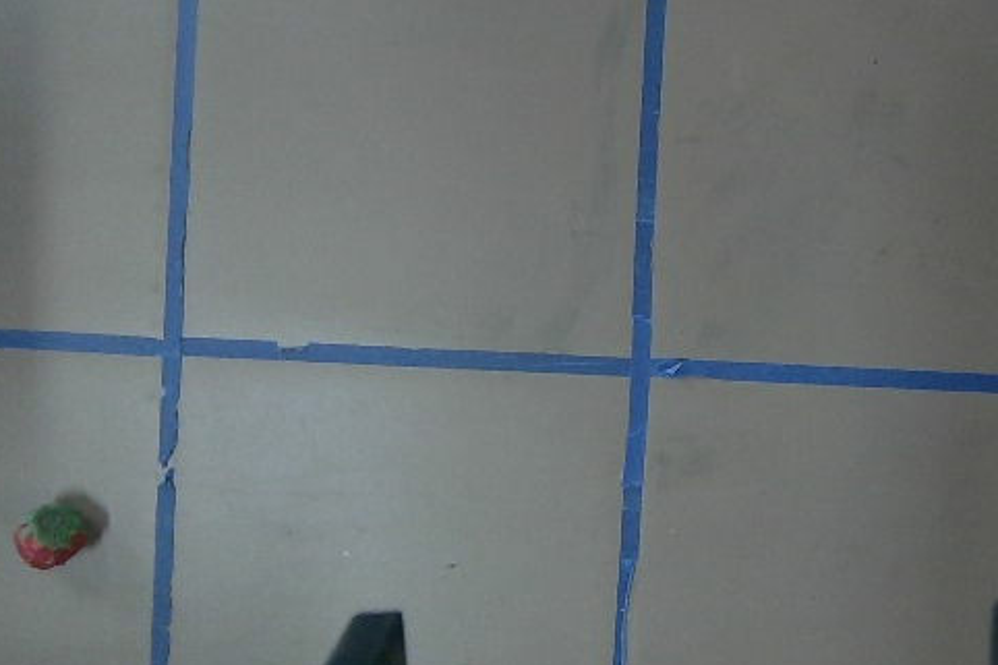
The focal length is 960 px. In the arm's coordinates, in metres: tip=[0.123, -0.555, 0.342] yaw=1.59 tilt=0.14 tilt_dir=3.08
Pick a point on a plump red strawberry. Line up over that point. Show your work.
Plump red strawberry: pixel (48, 539)
Going straight down, the gripper lands at: (645, 419)
Error right in the picture ≈ -0.299 m
Error up in the picture ≈ -0.050 m
Picture right, in the arm's axes = (cos(yaw), sin(yaw)) = (cos(1.59), sin(1.59)) = (-0.019, 1.000)
Picture up, in the arm's axes = (-sin(yaw), cos(yaw)) = (-1.000, -0.019)
Move = error right × picture right + error up × picture up = -0.299 × (-0.019, 1.000) + (-0.050) × (-1.000, -0.019) = (0.056, -0.298) m
New position = tip + move = (0.123, -0.555) + (0.056, -0.298) = (0.179, -0.853) m
Distance to move = √(0.056² + (-0.298)²) = 0.303 m
Lined up to begin with (within 0.02 m)? 0.303 ≥ 0.02, so no
